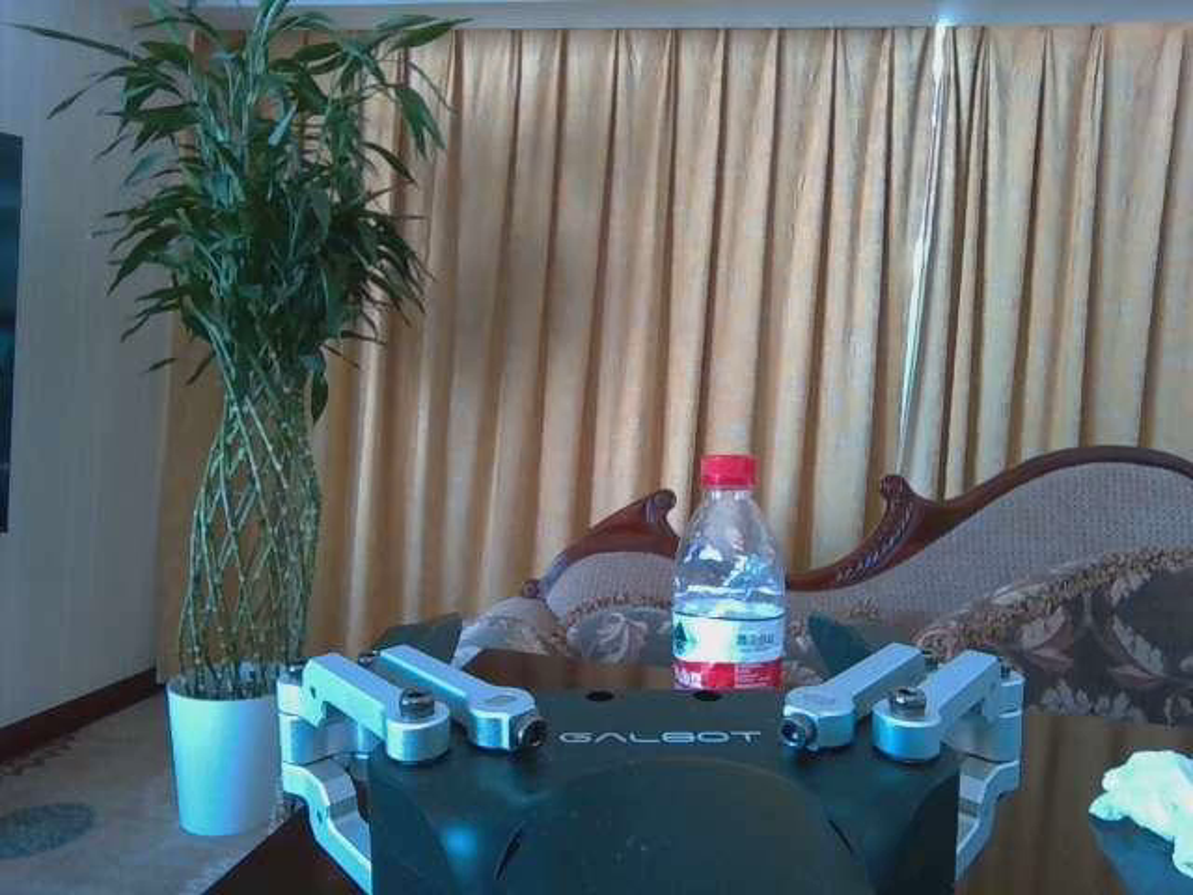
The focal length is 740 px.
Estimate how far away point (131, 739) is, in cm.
224.0
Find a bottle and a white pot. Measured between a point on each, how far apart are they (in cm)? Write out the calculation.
Bottle: at (731, 595), depth ≈ 41.2 cm
White pot: at (226, 737), depth ≈ 173.6 cm
Offset in the image plane ≈ 113.2 cm
Depth offset = 173.6 − 41.2 = 132.4 cm
Total distance = √(offset in the image plane² + depth offset²) = √(113.2² + 132.4²) = 174.2 cm
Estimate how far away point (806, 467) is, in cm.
234.9
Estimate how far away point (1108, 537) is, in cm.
163.5
